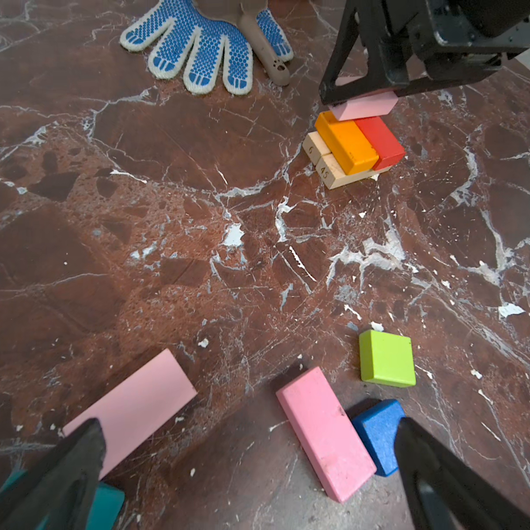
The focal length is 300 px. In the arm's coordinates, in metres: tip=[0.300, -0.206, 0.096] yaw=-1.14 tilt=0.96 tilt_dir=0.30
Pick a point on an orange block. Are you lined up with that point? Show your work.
Orange block: at (345, 142)
Going straight down, the gripper lands at: (217, 433)
Offset right in the picture ≈ 0.095 m
Offset up in the picture ≈ 0.201 m
Picture right, in the arm's axes = (cos(yaw), sin(yaw)) = (cos(-1.14), sin(-1.14)) = (0.418, -0.909)
Picture up, in the arm's axes = (-sin(yaw), cos(yaw)) = (0.909, 0.418)
Move = offset right × picture right + offset up × picture up = 0.095 × (0.418, -0.909) + 0.201 × (0.909, 0.418) = (0.222, -0.002) m
New position = tip + move = (0.300, -0.206) + (0.222, -0.002) = (0.522, -0.208) m
Distance to move = √(0.222² + (-0.002)²) = 0.222 m
Lined up (within 0.02 m)? 0.222 ≥ 0.02, so no
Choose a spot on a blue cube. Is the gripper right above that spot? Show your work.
Blue cube: at (377, 431)
Going straight down, the gripper lands at: (217, 433)
Offset right in the picture ≈ 0.094 m
Offset up in the picture ≈ 0.001 m
Picture right, in the arm's axes = (cos(yaw), sin(yaw)) = (cos(-1.14), sin(-1.14)) = (0.418, -0.909)
Picture up, in the arm's axes = (-sin(yaw), cos(yaw)) = (0.909, 0.418)
Move = offset right × picture right + offset up × picture up = 0.094 × (0.418, -0.909) + 0.001 × (0.909, 0.418) = (0.040, -0.085) m
New position = tip + move = (0.300, -0.206) + (0.040, -0.085) = (0.340, -0.291) m
Distance to move = √(0.040² + (-0.085)²) = 0.094 m
Lined up (within 0.02 m)? 0.094 ≥ 0.02, so no
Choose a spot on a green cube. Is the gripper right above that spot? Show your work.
Green cube: at (387, 358)
Going straight down, the gripper lands at: (217, 433)
Offset right in the picture ≈ 0.109 m
Offset up in the picture ≈ 0.040 m
Picture right, in the arm's axes = (cos(yaw), sin(yaw)) = (cos(-1.14), sin(-1.14)) = (0.418, -0.909)
Picture up, in the arm's axes = (-sin(yaw), cos(yaw)) = (0.909, 0.418)
Move = offset right × picture right + offset up × picture up = 0.109 × (0.418, -0.909) + 0.040 × (0.909, 0.418) = (0.082, -0.082) m
New position = tip + move = (0.300, -0.206) + (0.082, -0.082) = (0.382, -0.288) m
Distance to move = √(0.082² + (-0.082)²) = 0.116 m
Lined up (within 0.02 m)? 0.116 ≥ 0.02, so no
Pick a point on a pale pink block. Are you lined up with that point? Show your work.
Pale pink block: at (134, 403)
Going straight down, the gripper lands at: (217, 433)
Offset right in the picture ≈ -0.046 m
Offset up in the picture ≈ 0.013 m
Picture right, in the arm's axes = (cos(yaw), sin(yaw)) = (cos(-1.14), sin(-1.14)) = (0.418, -0.909)
Picture up, in the arm's axes = (-sin(yaw), cos(yaw)) = (0.909, 0.418)
Move = offset right × picture right + offset up × picture up = -0.046 × (0.418, -0.909) + 0.013 × (0.909, 0.418) = (-0.007, 0.047) m
New position = tip + move = (0.300, -0.206) + (-0.007, 0.047) = (0.293, -0.159) m
Distance to move = √((-0.007)² + 0.047²) = 0.048 m
Lined up (within 0.02 m)? 0.048 ≥ 0.02, so no
